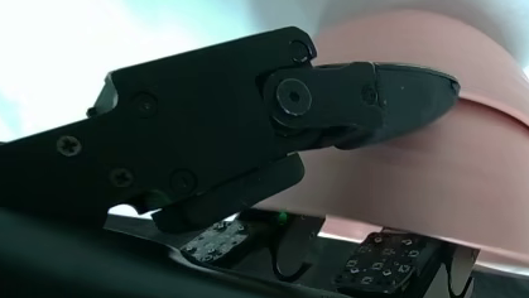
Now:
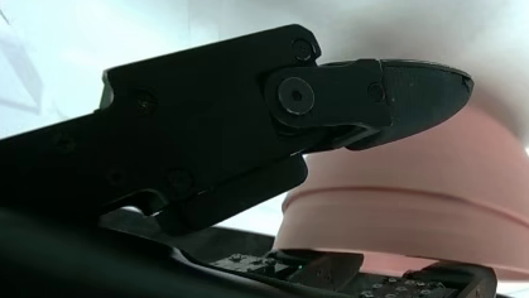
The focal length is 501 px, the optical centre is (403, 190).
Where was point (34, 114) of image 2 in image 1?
out of view
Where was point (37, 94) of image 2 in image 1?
out of view
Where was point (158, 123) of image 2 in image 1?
on the gripper
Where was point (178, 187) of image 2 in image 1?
on the gripper
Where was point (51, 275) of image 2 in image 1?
on the gripper
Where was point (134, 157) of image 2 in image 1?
on the gripper
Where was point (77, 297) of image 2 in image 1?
on the gripper
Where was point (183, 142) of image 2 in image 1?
on the gripper
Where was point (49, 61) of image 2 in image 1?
out of view
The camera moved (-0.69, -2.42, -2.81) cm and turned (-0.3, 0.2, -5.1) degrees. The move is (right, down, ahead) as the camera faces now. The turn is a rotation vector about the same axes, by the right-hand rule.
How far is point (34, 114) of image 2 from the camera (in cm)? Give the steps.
In image 1: out of view, so can't triangulate
Estimated depth ≈ 31.7 cm
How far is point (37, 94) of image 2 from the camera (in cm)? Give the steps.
In image 1: out of view, so can't triangulate
Estimated depth ≈ 28.8 cm
